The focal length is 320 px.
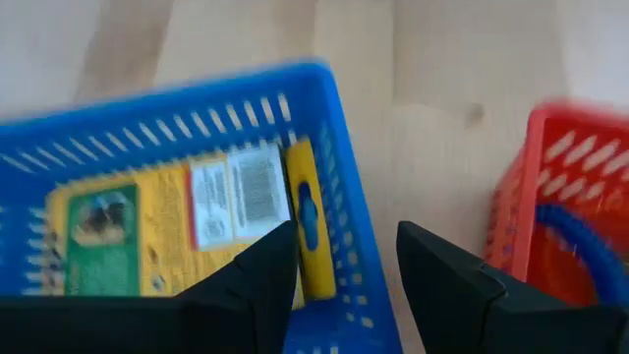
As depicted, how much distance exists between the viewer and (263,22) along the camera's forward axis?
195mm

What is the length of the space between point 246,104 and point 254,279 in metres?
0.08

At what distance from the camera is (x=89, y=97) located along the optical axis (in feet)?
0.61

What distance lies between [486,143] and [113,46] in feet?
0.74

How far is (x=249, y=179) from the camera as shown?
0.14m

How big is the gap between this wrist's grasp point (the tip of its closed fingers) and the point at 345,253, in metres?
0.01

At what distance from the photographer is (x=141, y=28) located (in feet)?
0.65

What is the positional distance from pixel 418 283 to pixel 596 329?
0.168 ft

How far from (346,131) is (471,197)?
8.2cm

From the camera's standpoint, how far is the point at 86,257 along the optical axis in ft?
0.43

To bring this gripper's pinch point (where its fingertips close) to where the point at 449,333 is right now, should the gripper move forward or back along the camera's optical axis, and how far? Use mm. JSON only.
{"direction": "back", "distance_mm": 38}

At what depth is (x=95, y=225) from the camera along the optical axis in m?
0.14

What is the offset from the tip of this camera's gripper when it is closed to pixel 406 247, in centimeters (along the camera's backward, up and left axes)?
(1.3, -0.1, -1.7)

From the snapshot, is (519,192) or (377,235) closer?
(519,192)

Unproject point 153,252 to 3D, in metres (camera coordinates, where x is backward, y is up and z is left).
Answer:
(-0.130, -0.030, 0.068)

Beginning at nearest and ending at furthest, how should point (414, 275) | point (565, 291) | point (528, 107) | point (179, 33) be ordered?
point (414, 275) < point (565, 291) < point (528, 107) < point (179, 33)

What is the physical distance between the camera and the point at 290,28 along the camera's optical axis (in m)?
0.19

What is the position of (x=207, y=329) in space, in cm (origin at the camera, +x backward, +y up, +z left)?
(-4.0, -1.9, 1.4)

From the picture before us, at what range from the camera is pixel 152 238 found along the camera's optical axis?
13.2 centimetres

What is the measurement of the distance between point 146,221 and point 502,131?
0.18 m

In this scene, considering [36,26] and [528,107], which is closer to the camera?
[528,107]

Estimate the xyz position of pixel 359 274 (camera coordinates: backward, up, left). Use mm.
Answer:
(-106, -32, -14)

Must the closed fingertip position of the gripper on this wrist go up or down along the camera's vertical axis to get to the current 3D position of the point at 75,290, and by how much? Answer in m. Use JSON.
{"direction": "down", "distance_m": 0.026}

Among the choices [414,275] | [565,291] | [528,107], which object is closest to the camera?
[414,275]

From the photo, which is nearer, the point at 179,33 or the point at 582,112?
the point at 582,112

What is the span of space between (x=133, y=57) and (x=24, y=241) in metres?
0.12

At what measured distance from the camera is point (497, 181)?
0.16 metres
